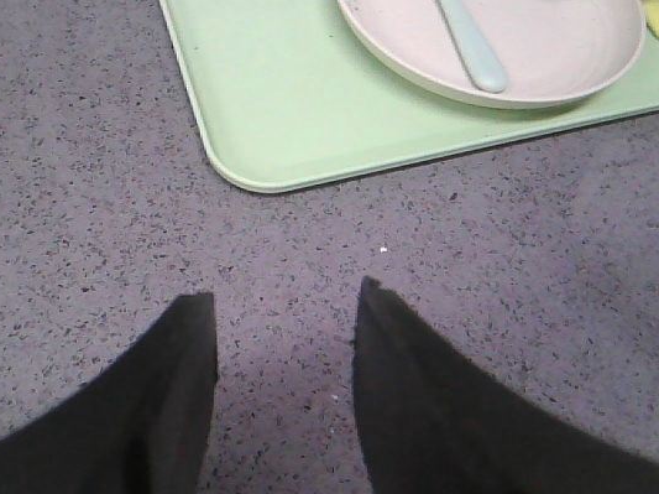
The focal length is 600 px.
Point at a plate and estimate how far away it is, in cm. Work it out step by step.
Location: (558, 11)
Endpoints: (343, 14), (642, 14)
Size in pixels = 642 - 343 = 299 px
True size ≈ 19.1 cm
Depth = focal length · true size / size in pixels = 600 · 19.1 / 299 = 38.3 cm
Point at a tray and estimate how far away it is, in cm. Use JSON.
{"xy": [297, 105], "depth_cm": 35.3}
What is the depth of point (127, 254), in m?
0.292
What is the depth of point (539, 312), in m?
0.294
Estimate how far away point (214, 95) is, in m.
0.352
